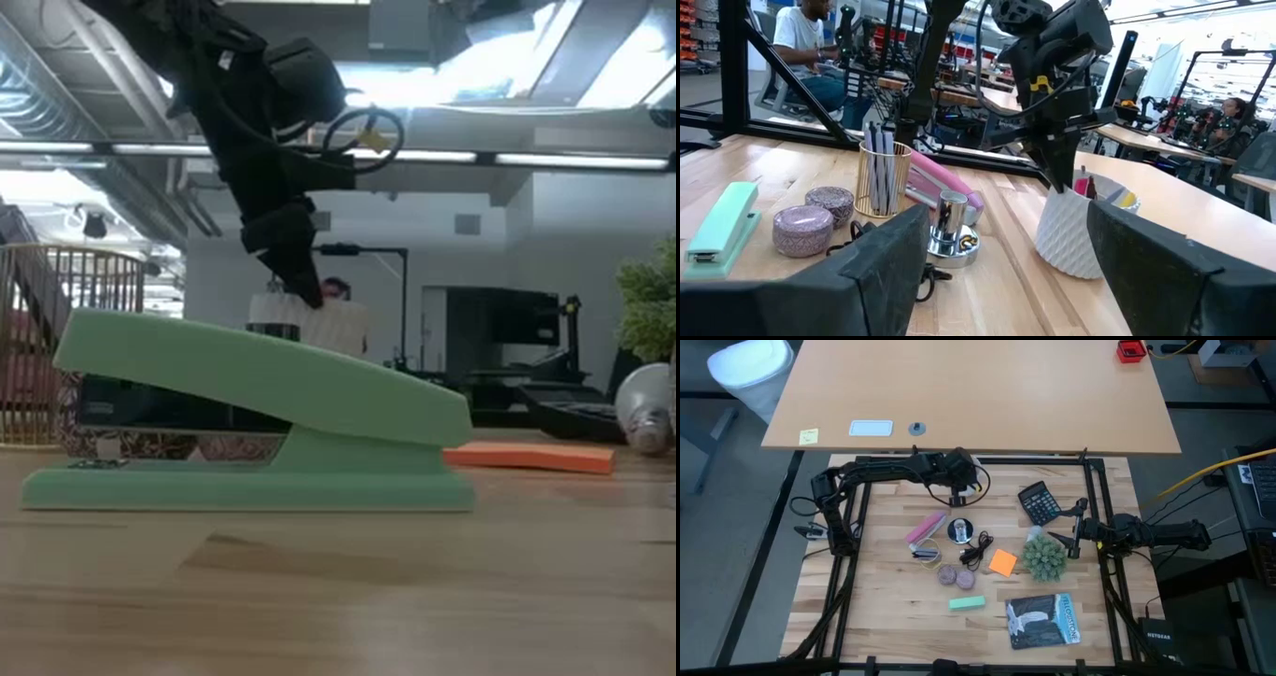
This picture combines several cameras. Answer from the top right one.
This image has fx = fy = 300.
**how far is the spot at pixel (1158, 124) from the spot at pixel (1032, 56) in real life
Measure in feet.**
about 12.2 ft

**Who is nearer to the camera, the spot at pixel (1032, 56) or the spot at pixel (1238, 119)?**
the spot at pixel (1032, 56)

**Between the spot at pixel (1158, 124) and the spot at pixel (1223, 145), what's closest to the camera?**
the spot at pixel (1223, 145)

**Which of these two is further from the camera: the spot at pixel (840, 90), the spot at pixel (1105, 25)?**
the spot at pixel (840, 90)

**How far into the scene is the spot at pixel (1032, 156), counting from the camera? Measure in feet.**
about 1.4 ft

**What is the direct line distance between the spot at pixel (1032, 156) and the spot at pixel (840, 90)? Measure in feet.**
about 7.8 ft

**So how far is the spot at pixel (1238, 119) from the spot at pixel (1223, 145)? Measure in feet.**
about 1.1 ft

